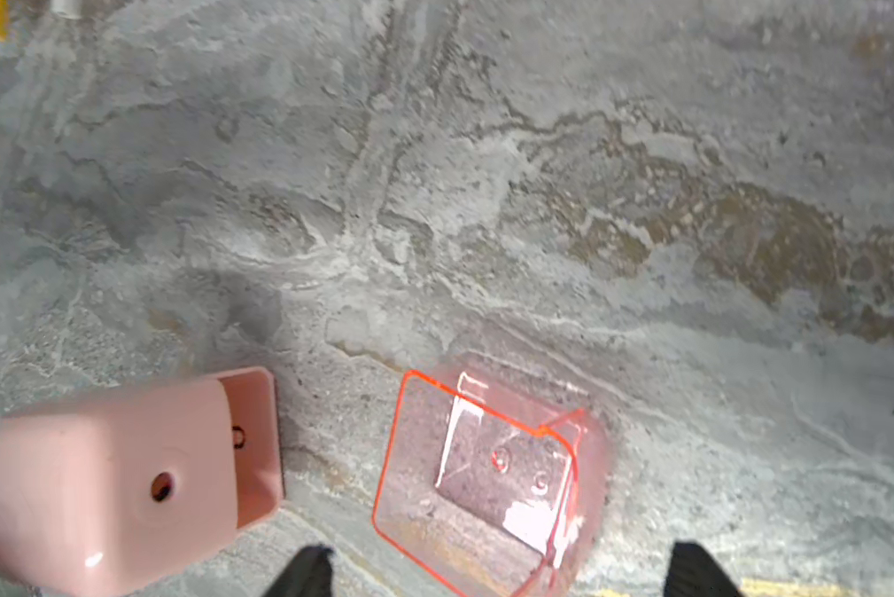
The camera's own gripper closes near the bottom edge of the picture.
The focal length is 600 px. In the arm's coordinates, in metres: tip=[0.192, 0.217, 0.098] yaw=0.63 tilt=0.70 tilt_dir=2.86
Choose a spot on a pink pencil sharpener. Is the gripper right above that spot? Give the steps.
Pink pencil sharpener: at (132, 476)
Spot straight below the gripper: (647, 449)
Offset right in the picture: about -0.137 m
Offset up in the picture: about -0.009 m
Picture right, in the arm's axes = (cos(yaw), sin(yaw)) = (cos(0.63), sin(0.63)) = (0.808, 0.589)
Picture up, in the arm's axes = (-sin(yaw), cos(yaw)) = (-0.589, 0.808)
Move = offset right * picture right + offset up * picture up = -0.137 * (0.808, 0.589) + (-0.009) * (-0.589, 0.808) = (-0.105, -0.088) m
Target = tip + move = (0.192, 0.217) + (-0.105, -0.088) = (0.087, 0.129) m
Length of the move = sqrt((-0.105)^2 + (-0.088)^2) = 0.137 m
Lined up (within 0.02 m)? 0.137 >= 0.02, so no
